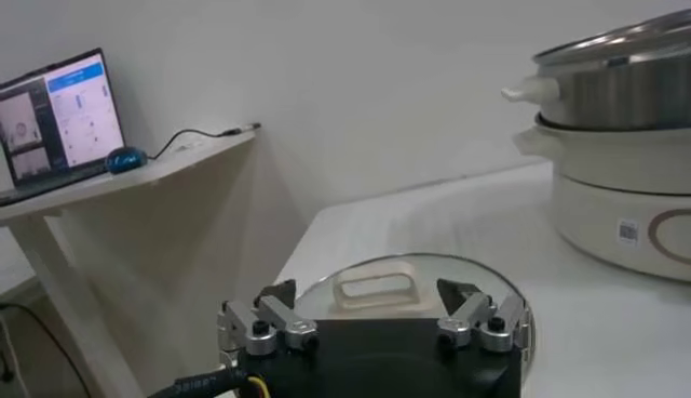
The surface at column 23, row 247 sits 70cm from the camera.
The laptop located at column 54, row 124 sits 76cm from the camera.
The surface at column 100, row 153 sits 74cm from the camera.
The surface at column 176, row 217 sits 88cm from the camera.
The surface at column 512, row 143 sits 72cm from the camera.
The surface at column 649, row 184 sits 29cm from the camera.
The actual distance between the surface at column 176, row 217 and the laptop located at column 54, row 124 is close to 31cm.
Measured from the camera, the surface at column 116, row 143 is 73cm away.
